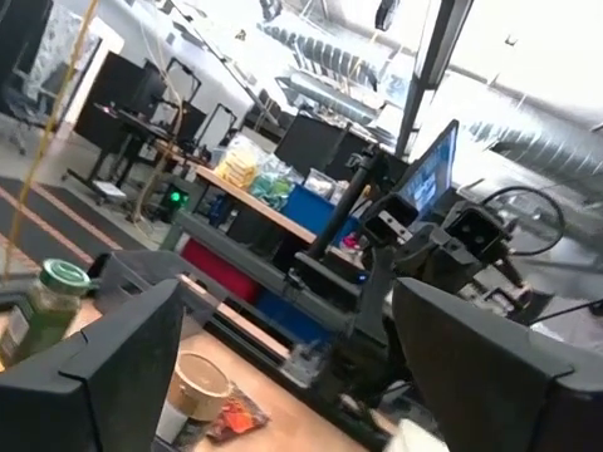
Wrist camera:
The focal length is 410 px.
> Relative to the green-lidded jar located at (42, 319), where is the green lid located at (67, 280) along the camera's left/right, up/down and forward/back axes? Use cm. Roughly is fine.
Right 2 cm, up 3 cm, forward 1 cm.
> is the green lid less than 3 cm across
Return a boolean.
False
